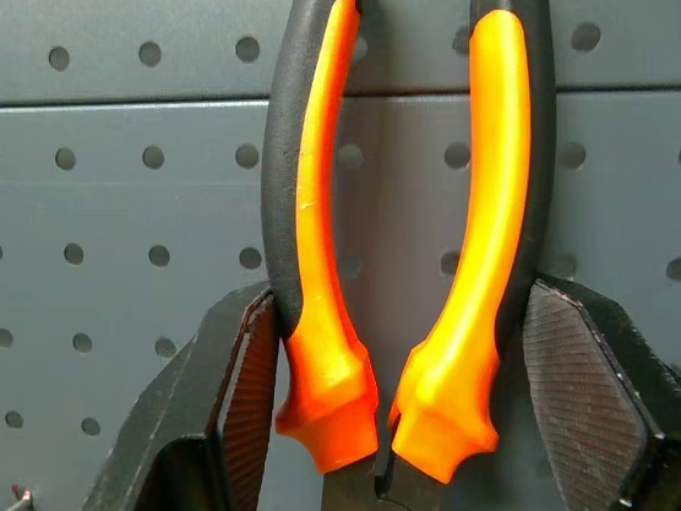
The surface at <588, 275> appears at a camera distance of 0.105 meters.
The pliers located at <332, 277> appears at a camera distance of 0.086 meters.
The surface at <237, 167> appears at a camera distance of 0.114 meters.
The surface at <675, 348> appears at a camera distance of 0.105 meters.
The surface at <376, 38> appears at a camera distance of 0.104 meters.
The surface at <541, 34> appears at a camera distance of 0.082 meters.
